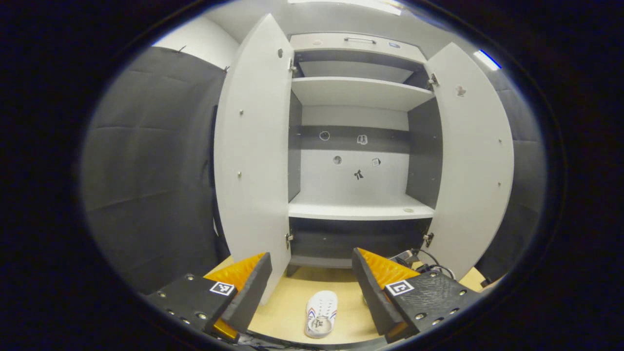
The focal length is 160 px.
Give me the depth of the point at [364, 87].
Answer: Estimated at 445 millimetres.
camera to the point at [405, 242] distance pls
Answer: Approximately 545 millimetres.
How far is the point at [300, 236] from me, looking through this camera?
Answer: Its depth is about 656 millimetres.
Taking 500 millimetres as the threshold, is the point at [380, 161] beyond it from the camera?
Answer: Yes
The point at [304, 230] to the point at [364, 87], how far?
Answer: My estimate is 744 millimetres.
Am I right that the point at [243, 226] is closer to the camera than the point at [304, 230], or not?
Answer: Yes
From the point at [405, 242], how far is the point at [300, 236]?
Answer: I get 484 millimetres.
